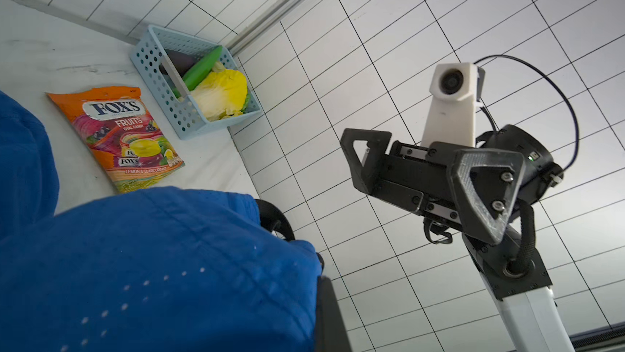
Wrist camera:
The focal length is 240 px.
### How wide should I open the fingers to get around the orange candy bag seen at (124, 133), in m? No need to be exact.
0.12 m

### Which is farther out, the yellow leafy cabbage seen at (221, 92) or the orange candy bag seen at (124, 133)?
The yellow leafy cabbage

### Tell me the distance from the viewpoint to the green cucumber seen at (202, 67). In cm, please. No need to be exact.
61 cm

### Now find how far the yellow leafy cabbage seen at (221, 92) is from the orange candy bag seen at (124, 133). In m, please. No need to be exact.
0.24 m

